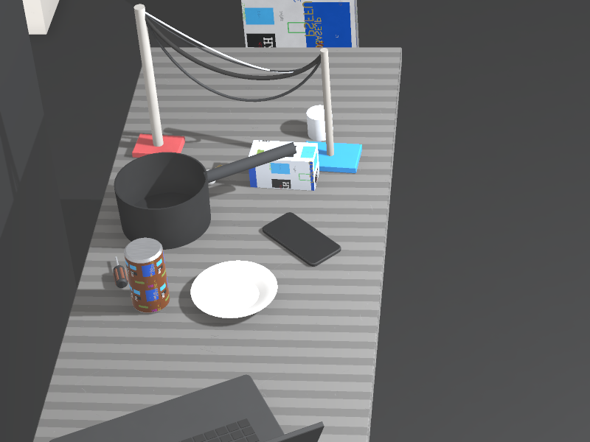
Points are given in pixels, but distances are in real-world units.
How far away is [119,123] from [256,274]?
1.883m

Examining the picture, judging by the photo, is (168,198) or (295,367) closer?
(295,367)

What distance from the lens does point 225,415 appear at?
2788mm

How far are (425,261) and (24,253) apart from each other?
1.099 m

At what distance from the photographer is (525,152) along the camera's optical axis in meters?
4.629

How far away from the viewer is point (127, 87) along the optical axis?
196.36 inches

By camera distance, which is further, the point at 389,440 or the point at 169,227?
the point at 389,440

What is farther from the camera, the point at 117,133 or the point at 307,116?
the point at 117,133

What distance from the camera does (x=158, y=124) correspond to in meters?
3.329

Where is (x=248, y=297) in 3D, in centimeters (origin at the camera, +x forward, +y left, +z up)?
(301.7, 8.0, -13.4)

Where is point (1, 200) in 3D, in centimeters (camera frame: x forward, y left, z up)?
(349.6, 58.9, 4.2)

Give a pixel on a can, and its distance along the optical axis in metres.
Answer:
(147, 275), 2.948 metres

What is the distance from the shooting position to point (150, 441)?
275.2 centimetres

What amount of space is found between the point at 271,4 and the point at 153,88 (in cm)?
153.5

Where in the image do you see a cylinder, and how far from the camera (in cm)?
(316, 123), 334.1 cm

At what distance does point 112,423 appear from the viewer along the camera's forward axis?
9.152 ft

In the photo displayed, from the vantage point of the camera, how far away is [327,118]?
3.247m

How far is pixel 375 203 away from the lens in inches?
126.16

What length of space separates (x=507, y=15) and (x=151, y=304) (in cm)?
245.6
